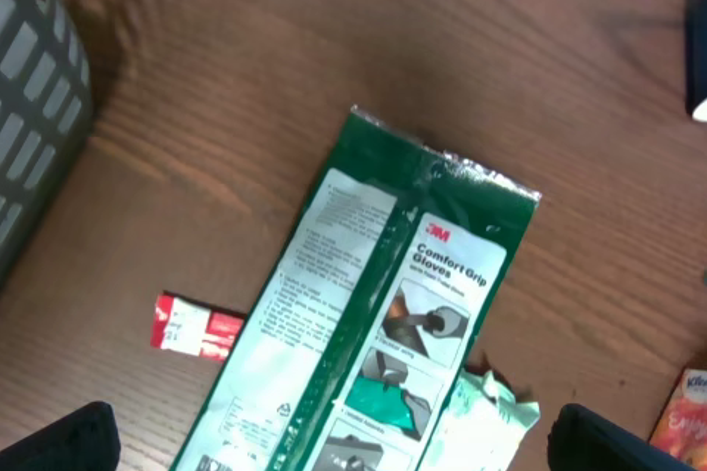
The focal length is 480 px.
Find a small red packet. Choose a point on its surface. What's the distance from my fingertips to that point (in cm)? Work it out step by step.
Where the fingertips would meet: at (326, 431), depth ≈ 9.5 cm
Small red packet: at (198, 328), depth ≈ 30.9 cm
Ahead = object depth − fingertip depth = 30.9 − 9.5 = 21.4 cm
Right of the fingertips ≈ -8.5 cm
Down from the fingertips ≈ 1.0 cm
Straight-line distance = √(ahead² + right² + down²) = √(21.4² + (-8.5)² + 1.0²) = 23.0 cm
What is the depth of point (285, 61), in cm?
34.1
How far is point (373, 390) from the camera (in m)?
0.29
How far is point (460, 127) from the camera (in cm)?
35.1
